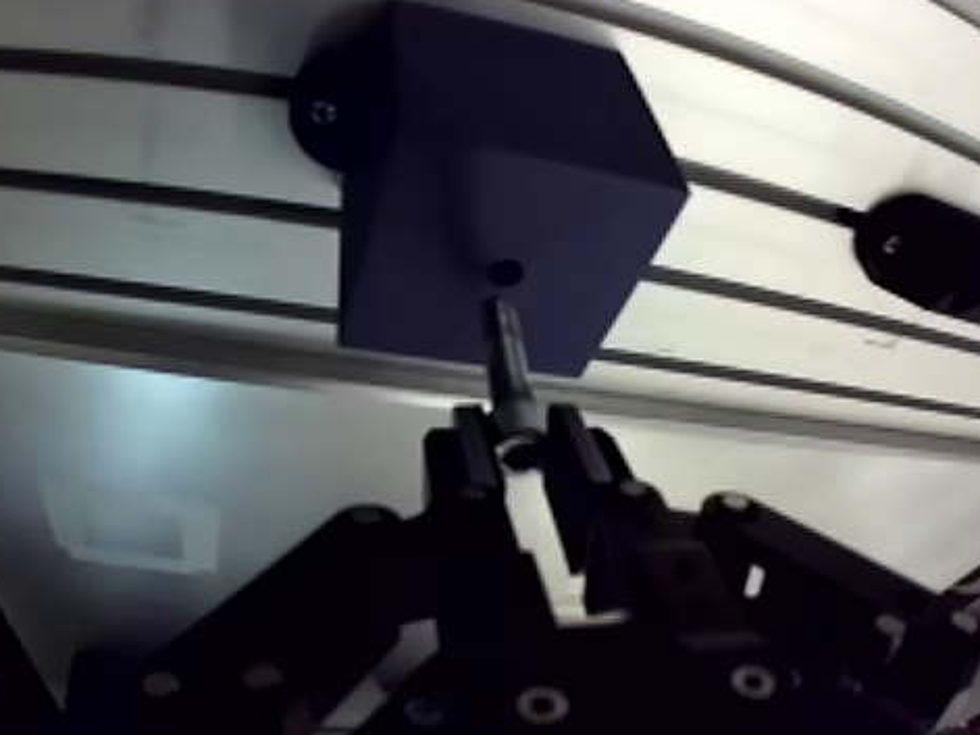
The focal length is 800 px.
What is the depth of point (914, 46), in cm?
21.0
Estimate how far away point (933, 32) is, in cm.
20.5
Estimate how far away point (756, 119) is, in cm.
24.0
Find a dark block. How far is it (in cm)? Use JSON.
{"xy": [512, 169], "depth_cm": 17.8}
